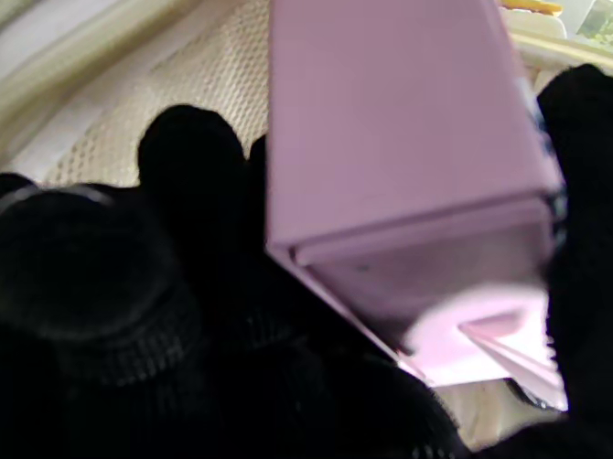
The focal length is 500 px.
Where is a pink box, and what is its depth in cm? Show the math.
Pixel: (415, 186)
Opposite edges: (270, 136), (547, 137)
Size in the image = sqrt((547 - 270)^2 + (137 - 136)^2) = 277 px
Physical size: about 3.9 cm
Depth = focal length * physical size / size in the image = 500 * 3.9 / 277 = 7.0 cm
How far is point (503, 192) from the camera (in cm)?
6.3
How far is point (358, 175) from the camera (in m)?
0.072
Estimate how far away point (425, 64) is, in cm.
7.9
